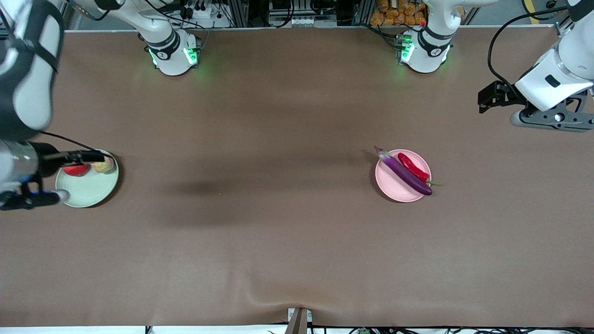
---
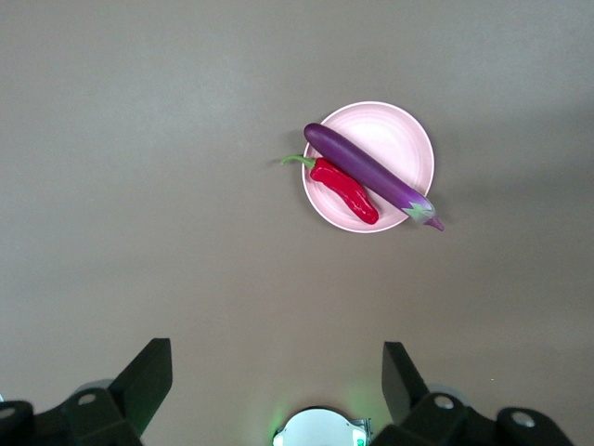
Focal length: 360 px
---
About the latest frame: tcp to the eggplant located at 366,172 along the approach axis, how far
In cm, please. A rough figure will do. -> 37
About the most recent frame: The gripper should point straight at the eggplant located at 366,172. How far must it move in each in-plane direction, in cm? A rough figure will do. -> 11 to the right / 11 up
